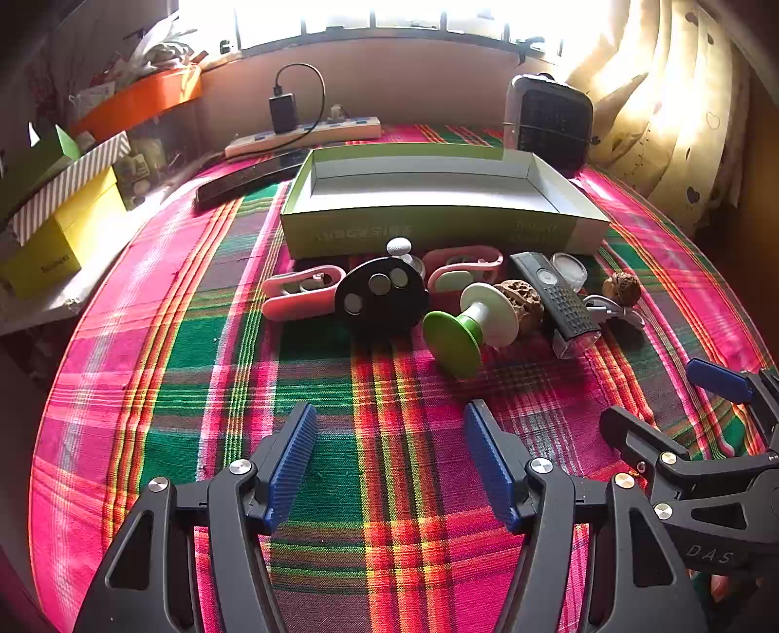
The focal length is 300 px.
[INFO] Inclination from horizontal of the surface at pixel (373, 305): 36 deg
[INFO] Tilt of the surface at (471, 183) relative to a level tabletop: 2 deg
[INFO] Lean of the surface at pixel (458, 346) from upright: 5 deg
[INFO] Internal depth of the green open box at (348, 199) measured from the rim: 3.4 cm
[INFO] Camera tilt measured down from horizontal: 48 deg
